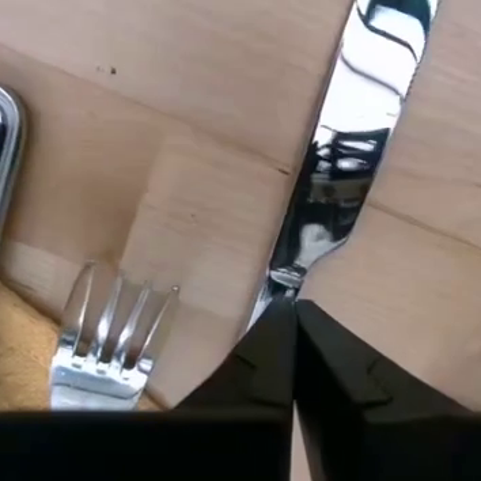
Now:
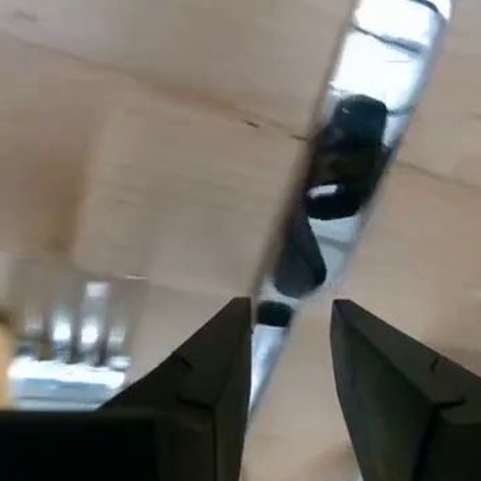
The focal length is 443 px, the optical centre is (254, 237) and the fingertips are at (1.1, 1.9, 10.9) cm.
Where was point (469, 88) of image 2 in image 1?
[469, 159]
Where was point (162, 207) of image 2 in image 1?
[198, 232]
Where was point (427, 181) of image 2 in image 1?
[427, 235]
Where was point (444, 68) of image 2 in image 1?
[448, 139]
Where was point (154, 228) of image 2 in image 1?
[189, 250]
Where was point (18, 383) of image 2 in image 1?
[54, 374]
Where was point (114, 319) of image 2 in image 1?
[151, 325]
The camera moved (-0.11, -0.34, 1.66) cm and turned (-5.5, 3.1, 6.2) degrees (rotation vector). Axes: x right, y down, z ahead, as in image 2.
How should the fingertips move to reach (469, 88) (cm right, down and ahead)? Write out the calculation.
Match in image 1: (469, 159)
Lens distortion: small
Corrected for the turn = (469, 159) rotated by (5.5, -3.1, -6.2) degrees = (433, 95)
Parallax in x = 433 − 469 = -36 px
Pixels from centre = 433 − 254 = 179 px
Depth = (focal length × move right − pixels from centre × move ahead) / parallax = (443 × (-0.11) − 179 × 1.66) / (-36) = (-48.73 − 297.14) / (-36) = -345.87 / (-36) = 9.6 cm
Right of the camera = (x − centre x) × depth / focal length = (469 − 254) × 9.6 / 443 = 4.7 cm
Down from the camera = (y − centre y) × depth / focal length = (88 − 237) × 9.6 / 443 = -3.2 cm
Offset = (right, down, depth) − fingertips = (4.7, -3.2, 9.6) − (1.1, 1.9, 10.9) = (3.6, -5.1, -1.3) cm
Between the fingers? no
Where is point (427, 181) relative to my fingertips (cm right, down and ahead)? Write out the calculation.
Match in image 1: (427, 235)
Lens distortion: small
Corrected for the turn = (427, 235) rotated by (5.5, -3.1, -6.2) degrees = (398, 176)
Parallax in x = 398 − 427 = -29 px
Pixels from centre = 398 − 254 = 144 px
Depth = (focal length × move right − pixels from centre × move ahead) / parallax = (443 × (-0.11) − 144 × 1.66) / (-29) = (-48.73 − 239.04) / (-29) = -287.77 / (-29) = 9.9 cm
Right of the camera = (x − centre x) × depth / focal length = (427 − 254) × 9.9 / 443 = 3.9 cm
Down from the camera = (y − centre y) × depth / focal length = (181 − 237) × 9.9 / 443 = -1.3 cm
Offset = (right, down, depth) − fingertips = (3.9, -1.3, 9.9) − (1.1, 1.9, 10.9) = (2.8, -3.2, -1.0) cm
Between the fingers? no
